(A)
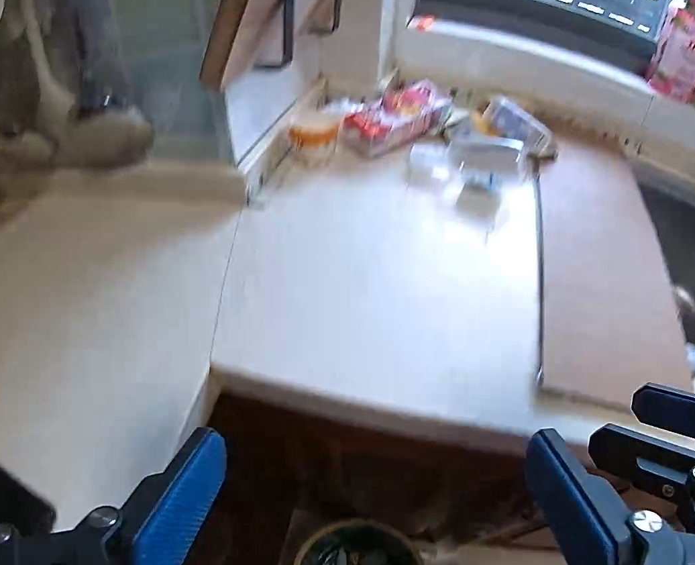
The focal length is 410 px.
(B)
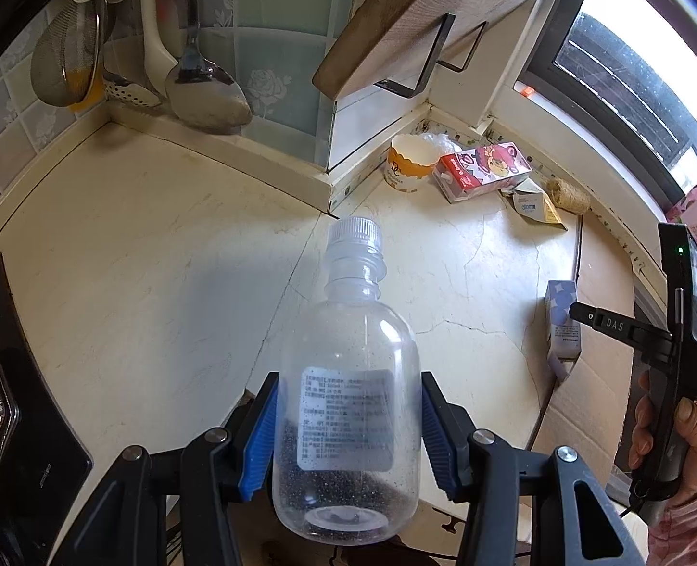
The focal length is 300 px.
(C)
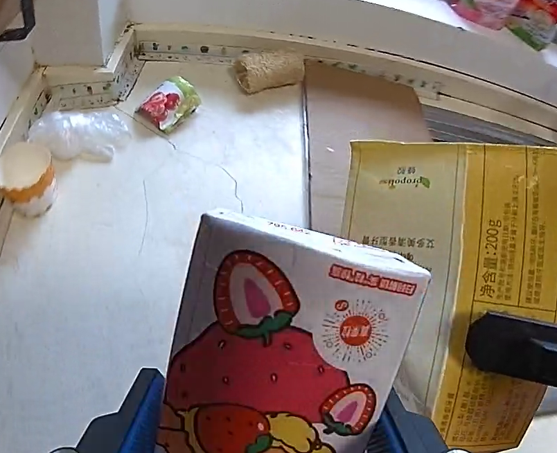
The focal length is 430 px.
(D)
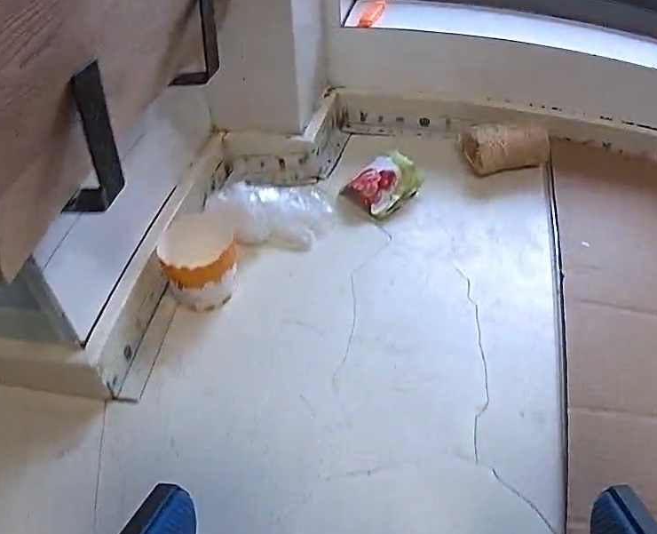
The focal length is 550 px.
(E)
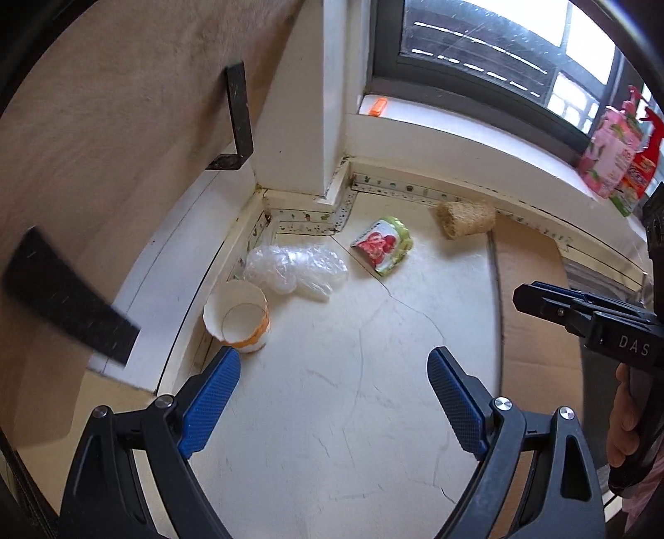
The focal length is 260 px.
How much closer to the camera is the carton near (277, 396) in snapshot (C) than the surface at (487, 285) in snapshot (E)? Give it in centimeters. 19.3 cm
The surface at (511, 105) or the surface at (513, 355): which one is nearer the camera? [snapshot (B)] the surface at (513, 355)
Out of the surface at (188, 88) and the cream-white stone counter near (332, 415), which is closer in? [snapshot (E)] the surface at (188, 88)
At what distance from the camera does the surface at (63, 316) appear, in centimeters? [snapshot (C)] 31.2 cm
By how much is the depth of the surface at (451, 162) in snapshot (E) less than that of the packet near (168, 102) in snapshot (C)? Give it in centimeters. 13.1 cm
